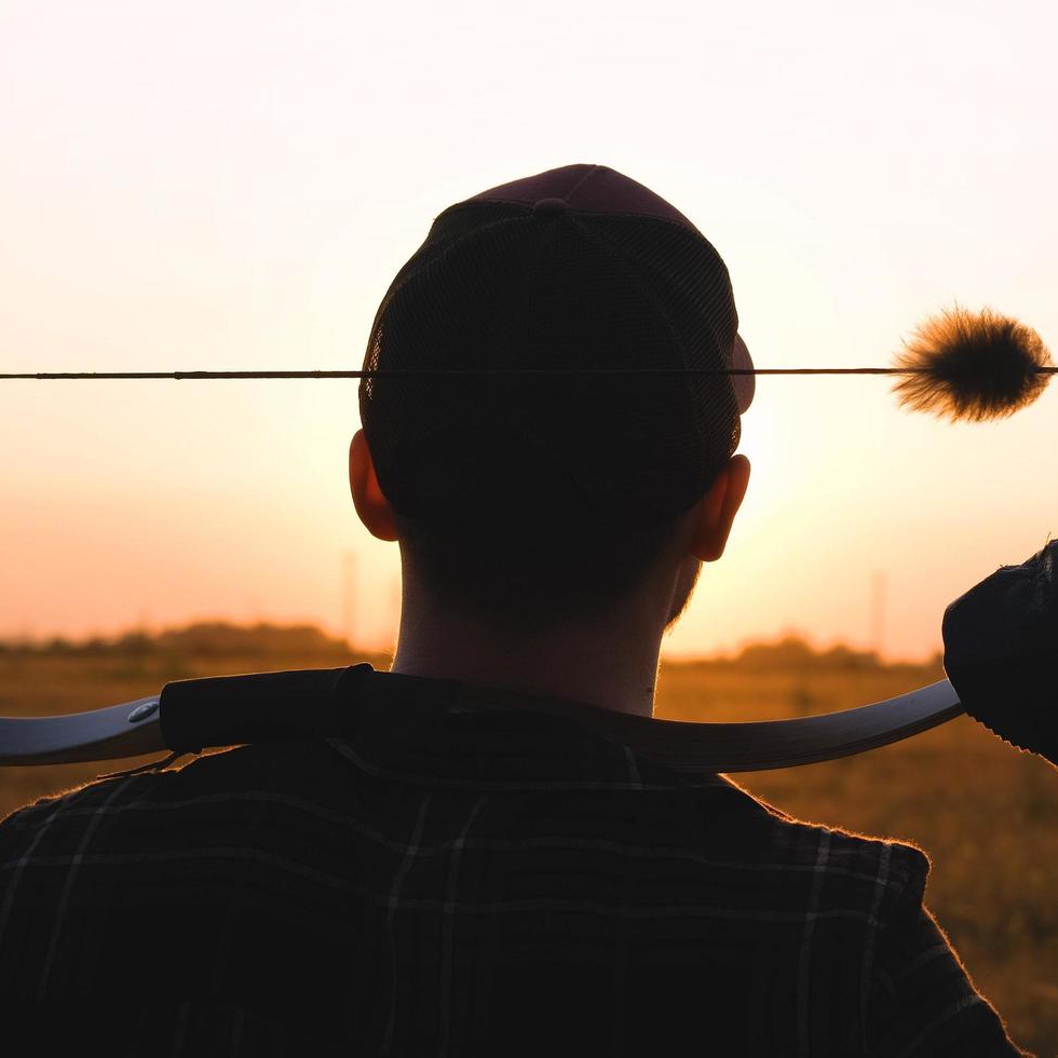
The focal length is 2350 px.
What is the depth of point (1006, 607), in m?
1.061
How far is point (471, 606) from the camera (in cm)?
99.9
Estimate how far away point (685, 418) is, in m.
1.018
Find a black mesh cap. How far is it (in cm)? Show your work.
Position in the image: (556, 317)
Endpoints: (364, 426), (729, 289)
Size in pixels = √((729 − 364)² + (426 − 289)²) = 390 px
Physical size ≈ 17.1 cm
Distance from the camera = focal length × physical size / size in pixels = 2350 × 17.1 / 390 = 103.0 cm
